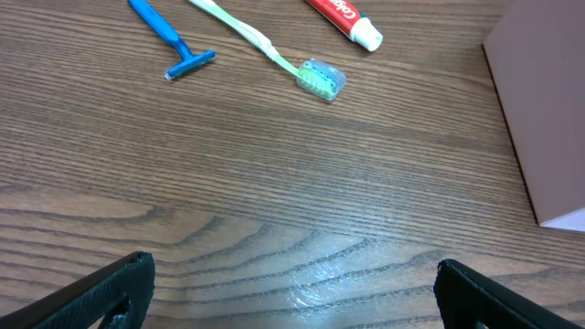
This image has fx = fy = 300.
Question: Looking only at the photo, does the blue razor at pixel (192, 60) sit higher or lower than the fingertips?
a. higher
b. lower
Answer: a

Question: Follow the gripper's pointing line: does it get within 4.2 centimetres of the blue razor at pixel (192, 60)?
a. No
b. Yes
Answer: a

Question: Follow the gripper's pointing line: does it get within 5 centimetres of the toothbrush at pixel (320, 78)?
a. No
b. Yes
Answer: b

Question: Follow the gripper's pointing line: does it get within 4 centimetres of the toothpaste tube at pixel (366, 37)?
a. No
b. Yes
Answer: a

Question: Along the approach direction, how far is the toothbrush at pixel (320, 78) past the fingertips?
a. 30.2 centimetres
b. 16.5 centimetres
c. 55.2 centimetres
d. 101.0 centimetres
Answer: b

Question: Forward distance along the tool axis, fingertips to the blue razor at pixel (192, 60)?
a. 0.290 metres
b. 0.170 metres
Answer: b

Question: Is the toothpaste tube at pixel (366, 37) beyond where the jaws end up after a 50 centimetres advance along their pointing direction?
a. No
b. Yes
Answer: a

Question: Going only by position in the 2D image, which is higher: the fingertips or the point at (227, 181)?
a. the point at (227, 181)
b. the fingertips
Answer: a

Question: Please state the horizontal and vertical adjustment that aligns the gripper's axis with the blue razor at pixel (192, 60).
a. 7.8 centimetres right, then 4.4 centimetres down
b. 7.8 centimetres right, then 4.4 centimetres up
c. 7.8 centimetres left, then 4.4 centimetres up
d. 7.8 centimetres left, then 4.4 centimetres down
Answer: c

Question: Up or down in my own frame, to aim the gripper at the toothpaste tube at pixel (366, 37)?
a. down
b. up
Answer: b

